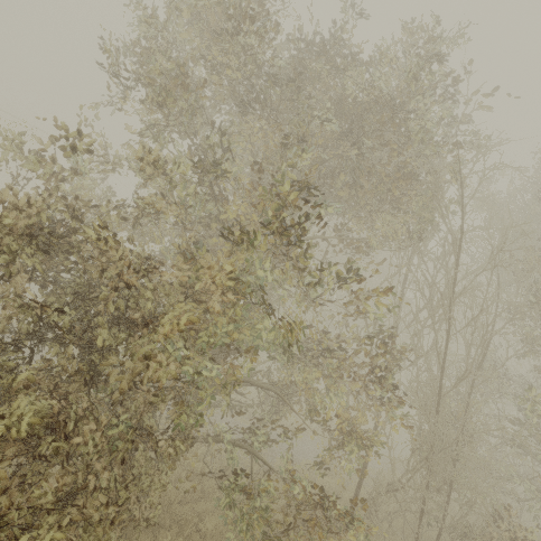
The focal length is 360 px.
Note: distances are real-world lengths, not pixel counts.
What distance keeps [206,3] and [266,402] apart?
10.4 metres

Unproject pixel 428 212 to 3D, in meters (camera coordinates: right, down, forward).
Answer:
(3.68, -1.37, 7.95)

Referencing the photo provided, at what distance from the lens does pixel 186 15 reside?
617 centimetres

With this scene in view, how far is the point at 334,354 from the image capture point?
7578mm

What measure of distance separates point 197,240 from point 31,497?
356cm

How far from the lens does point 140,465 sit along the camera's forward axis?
6758mm

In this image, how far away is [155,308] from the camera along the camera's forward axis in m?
5.17

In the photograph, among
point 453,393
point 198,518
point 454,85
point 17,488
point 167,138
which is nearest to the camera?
point 17,488

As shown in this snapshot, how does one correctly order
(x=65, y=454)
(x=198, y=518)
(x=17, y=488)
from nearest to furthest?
(x=17, y=488) < (x=65, y=454) < (x=198, y=518)

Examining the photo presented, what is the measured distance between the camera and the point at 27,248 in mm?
4226

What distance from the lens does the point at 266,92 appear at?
6894 millimetres

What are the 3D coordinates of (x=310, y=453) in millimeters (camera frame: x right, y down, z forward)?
(1851, 7940, 16274)

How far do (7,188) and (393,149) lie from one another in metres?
6.32

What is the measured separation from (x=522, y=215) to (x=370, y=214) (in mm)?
9509

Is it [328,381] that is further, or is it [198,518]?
[198,518]

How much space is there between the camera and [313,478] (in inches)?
518

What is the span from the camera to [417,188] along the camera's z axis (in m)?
7.74

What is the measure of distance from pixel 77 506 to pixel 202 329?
2415 millimetres

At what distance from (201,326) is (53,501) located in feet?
8.00

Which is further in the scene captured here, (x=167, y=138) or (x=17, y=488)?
(x=167, y=138)

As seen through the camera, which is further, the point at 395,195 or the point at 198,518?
the point at 198,518

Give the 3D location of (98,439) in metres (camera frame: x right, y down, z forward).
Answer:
(-2.08, 2.04, 4.76)

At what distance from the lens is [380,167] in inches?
295
